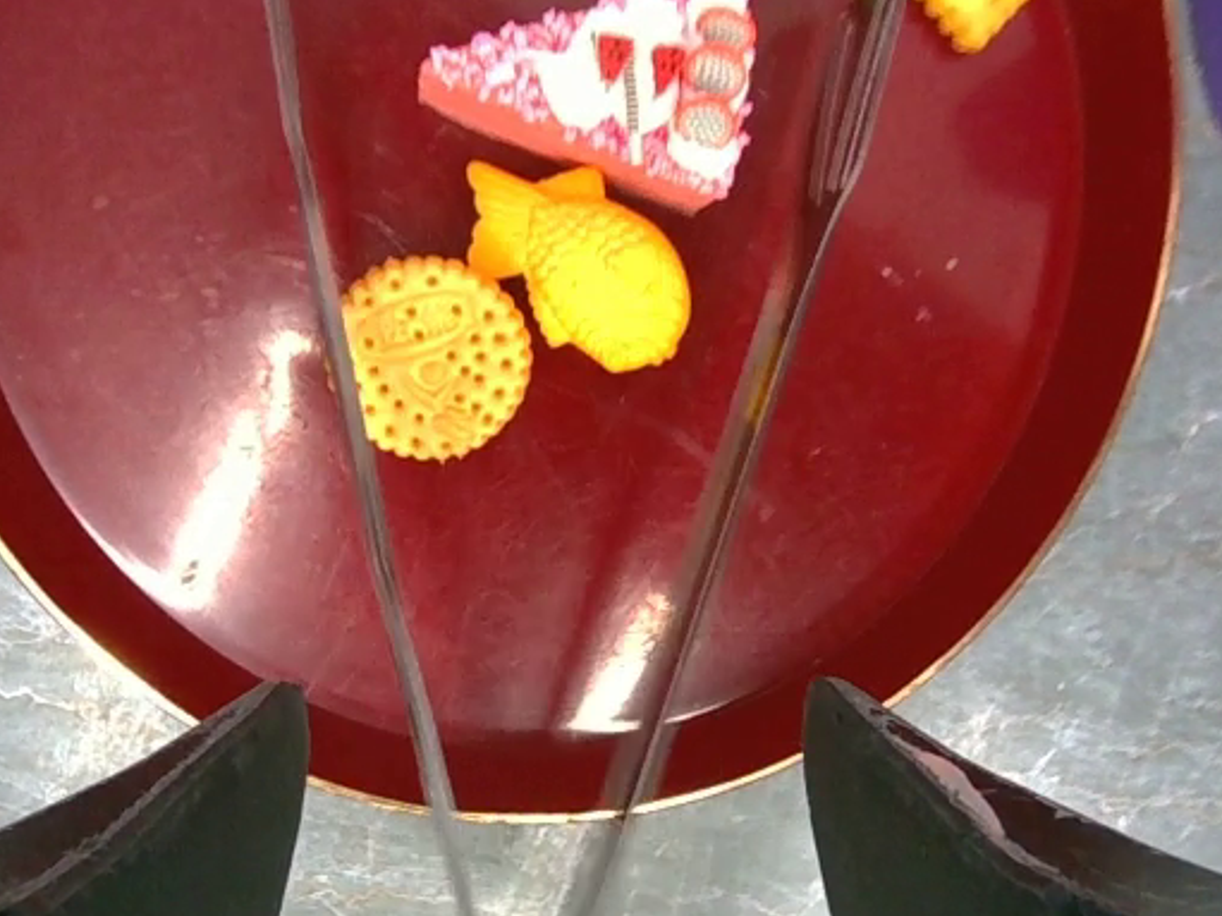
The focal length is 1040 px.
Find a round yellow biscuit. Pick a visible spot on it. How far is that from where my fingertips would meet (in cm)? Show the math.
Where the fingertips would meet: pixel (550, 700), depth: about 14.9 cm
Round yellow biscuit: pixel (431, 321), depth: about 24.0 cm
Ahead = object depth - fingertip depth = 24.0 - 14.9 = 9.1 cm
Right of the fingertips: about -2.9 cm
Down from the fingertips: about -7.6 cm
Total distance = sqrt(ahead^2 + right^2 + down^2) = sqrt(9.1^2 + (-2.9)^2 + (-7.6)^2) = 12.2 cm
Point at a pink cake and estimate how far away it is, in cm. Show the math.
Position in the image: (608, 87)
Opposite edges: (424, 102), (747, 102)
Span in the image = 747 - 424 = 323 px
True span: about 7.0 cm
Distance = focal length * true span / span in the image = 1040 * 7.0 / 323 = 22.5 cm
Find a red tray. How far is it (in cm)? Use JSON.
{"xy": [72, 185], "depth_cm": 23.8}
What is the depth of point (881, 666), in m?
0.28
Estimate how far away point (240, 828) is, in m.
0.12
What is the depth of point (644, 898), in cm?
30.7
